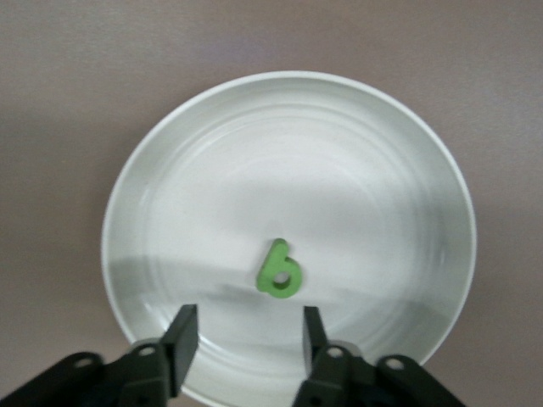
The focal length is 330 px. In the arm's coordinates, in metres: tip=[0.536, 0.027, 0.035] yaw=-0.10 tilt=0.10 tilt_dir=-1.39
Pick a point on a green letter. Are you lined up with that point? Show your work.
Green letter: at (279, 270)
Going straight down, the gripper lands at: (253, 290)
Error right in the picture ≈ 0.015 m
Error up in the picture ≈ 0.017 m
Picture right, in the arm's axes = (cos(yaw), sin(yaw)) = (cos(-0.10), sin(-0.10)) = (0.995, -0.100)
Picture up, in the arm's axes = (-sin(yaw), cos(yaw)) = (0.100, 0.995)
Move = error right * picture right + error up * picture up = 0.015 * (0.995, -0.100) + 0.017 * (0.100, 0.995) = (0.017, 0.015) m
Goal = tip + move = (0.536, 0.027) + (0.017, 0.015) = (0.553, 0.042) m
Distance to move = sqrt(0.017^2 + 0.015^2) = 0.023 m
Lined up (within 0.02 m)? 0.023 >= 0.02, so no
